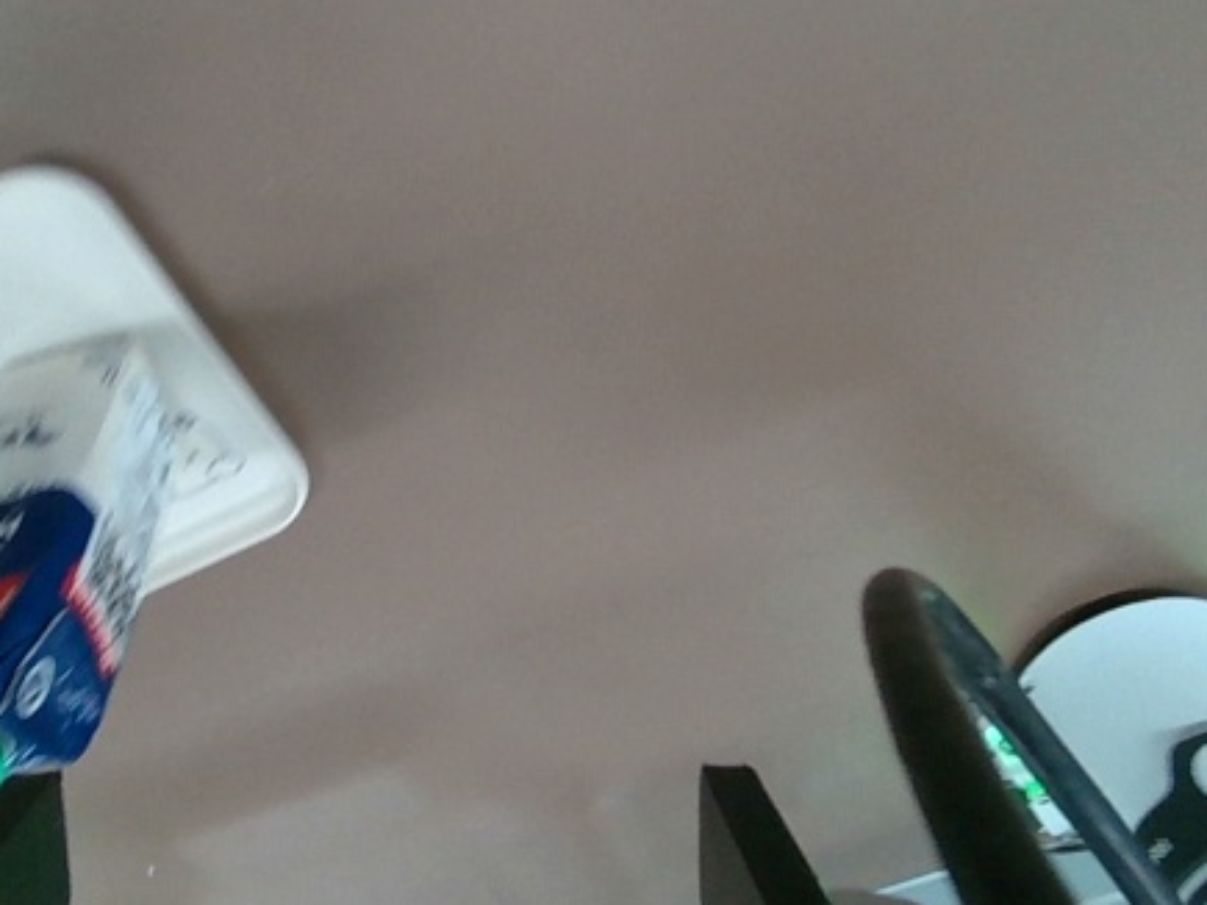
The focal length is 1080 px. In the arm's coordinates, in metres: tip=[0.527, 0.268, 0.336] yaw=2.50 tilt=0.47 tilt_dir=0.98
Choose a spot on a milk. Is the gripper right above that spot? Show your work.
Milk: pixel (6, 598)
Spot straight below the gripper: (397, 89)
Gap right in the picture ≈ -0.136 m
Gap up in the picture ≈ -0.118 m
Picture right, in the arm's axes = (cos(yaw), sin(yaw)) = (cos(2.50), sin(2.50)) = (-0.801, 0.598)
Picture up, in the arm's axes = (-sin(yaw), cos(yaw)) = (-0.598, -0.801)
Move = gap right × picture right + gap up × picture up = -0.136 × (-0.801, 0.598) + (-0.118) × (-0.598, -0.801) = (0.179, 0.013) m
New position = tip + move = (0.527, 0.268) + (0.179, 0.013) = (0.706, 0.281) m
Distance to move = √(0.179² + 0.013²) = 0.179 m
Lined up (within 0.02 m)? 0.179 ≥ 0.02, so no
